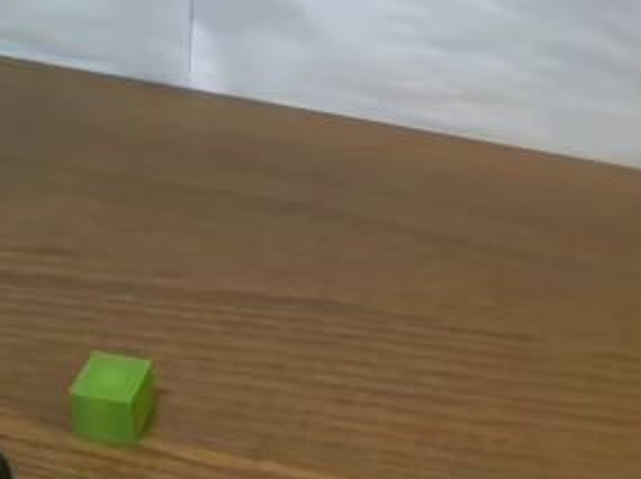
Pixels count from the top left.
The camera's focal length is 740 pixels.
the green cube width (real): 1.3 inches
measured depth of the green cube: 12.1 inches
